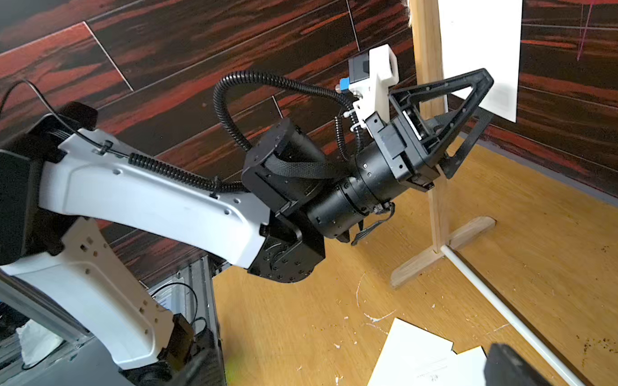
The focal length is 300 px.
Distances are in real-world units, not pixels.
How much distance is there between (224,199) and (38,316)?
0.660m

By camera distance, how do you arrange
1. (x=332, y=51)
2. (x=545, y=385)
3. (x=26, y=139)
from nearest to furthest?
(x=545, y=385)
(x=26, y=139)
(x=332, y=51)

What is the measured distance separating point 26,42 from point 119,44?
0.401ft

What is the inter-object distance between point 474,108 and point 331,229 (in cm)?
16.1

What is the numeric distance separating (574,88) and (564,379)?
43.7 cm

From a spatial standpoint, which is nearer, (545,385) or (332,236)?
(545,385)

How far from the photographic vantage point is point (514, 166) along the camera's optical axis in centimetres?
62.3

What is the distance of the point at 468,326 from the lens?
0.426m

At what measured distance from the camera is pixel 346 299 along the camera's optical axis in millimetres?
546

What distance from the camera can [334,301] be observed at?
0.553 meters

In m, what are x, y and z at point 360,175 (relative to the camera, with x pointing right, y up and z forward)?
(0.049, 0.015, 0.271)

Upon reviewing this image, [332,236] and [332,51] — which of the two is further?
[332,51]

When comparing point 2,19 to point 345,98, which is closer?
point 345,98

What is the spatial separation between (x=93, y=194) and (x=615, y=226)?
70.2cm

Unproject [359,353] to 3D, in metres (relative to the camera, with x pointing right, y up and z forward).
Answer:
(0.083, -0.234, 0.466)

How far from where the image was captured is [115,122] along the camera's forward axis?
2.065 ft

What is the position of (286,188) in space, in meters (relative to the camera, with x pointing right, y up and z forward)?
(-0.017, 0.004, 0.273)

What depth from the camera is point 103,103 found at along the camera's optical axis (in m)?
0.610

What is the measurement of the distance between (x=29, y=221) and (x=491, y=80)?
0.369 metres

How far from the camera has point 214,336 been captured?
59.9 centimetres

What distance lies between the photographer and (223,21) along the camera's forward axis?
2.007 feet

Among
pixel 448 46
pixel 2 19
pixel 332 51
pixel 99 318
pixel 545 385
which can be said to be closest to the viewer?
pixel 545 385

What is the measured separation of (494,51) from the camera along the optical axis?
0.232 m
